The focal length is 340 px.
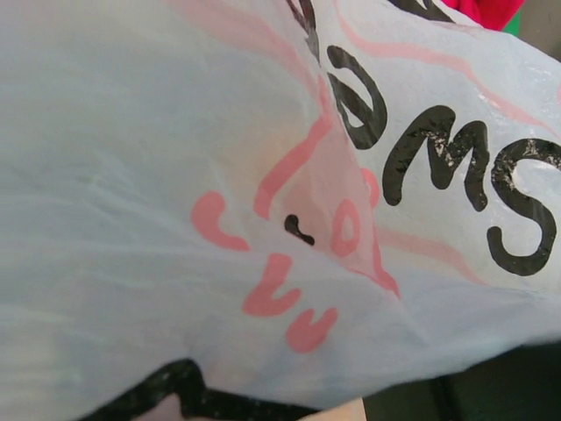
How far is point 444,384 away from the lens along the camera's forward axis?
6.0 cm

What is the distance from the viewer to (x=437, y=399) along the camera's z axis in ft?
0.21

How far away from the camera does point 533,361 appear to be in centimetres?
4.4

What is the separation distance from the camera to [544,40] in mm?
262

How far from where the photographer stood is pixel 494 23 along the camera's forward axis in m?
0.20
